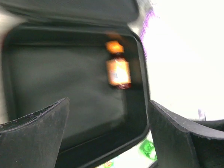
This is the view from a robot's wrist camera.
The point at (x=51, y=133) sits 0.108 m from the camera.
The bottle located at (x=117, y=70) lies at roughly 0.314 m from the camera.
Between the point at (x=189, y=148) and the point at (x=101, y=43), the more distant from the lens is the point at (x=101, y=43).
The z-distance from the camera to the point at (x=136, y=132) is 0.308 m.
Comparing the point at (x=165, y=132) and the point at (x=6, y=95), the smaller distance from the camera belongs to the point at (x=165, y=132).
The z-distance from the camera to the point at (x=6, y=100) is 0.231 m.
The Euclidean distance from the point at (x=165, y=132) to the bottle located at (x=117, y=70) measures 0.226 m.
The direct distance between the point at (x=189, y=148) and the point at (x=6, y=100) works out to 0.261 m.
